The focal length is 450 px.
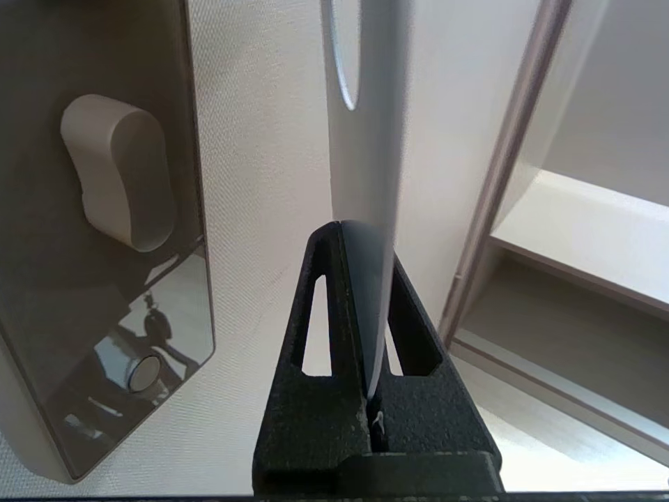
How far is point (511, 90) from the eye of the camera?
0.773 meters

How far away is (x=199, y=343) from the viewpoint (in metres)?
0.264

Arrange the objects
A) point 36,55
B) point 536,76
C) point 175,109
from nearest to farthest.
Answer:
1. point 36,55
2. point 175,109
3. point 536,76

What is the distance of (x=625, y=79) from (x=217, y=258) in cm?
116.5

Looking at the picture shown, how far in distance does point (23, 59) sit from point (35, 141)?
0.025m

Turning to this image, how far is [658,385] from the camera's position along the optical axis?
1.134m

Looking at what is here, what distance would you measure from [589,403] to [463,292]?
39.2 cm

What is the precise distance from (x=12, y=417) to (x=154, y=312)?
0.242 feet

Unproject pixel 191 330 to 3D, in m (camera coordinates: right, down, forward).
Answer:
(-0.082, 0.045, 0.253)

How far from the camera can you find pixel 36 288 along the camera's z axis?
0.528ft

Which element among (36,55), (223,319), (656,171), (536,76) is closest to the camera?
(36,55)

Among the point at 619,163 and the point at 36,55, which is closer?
the point at 36,55

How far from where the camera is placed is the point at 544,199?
1.096 meters

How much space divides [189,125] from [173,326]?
10.6cm

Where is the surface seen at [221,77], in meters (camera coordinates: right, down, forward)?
(-0.052, -0.080, 0.205)

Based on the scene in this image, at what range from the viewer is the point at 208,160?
21.6 centimetres

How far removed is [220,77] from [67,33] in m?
0.075

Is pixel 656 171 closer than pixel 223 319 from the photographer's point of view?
No

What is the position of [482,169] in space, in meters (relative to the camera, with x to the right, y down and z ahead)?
(0.263, -0.148, 0.833)

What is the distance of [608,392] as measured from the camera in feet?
3.616

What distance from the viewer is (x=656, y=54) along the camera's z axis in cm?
102.3

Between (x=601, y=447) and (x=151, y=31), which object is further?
(x=601, y=447)

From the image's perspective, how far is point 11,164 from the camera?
13.8cm
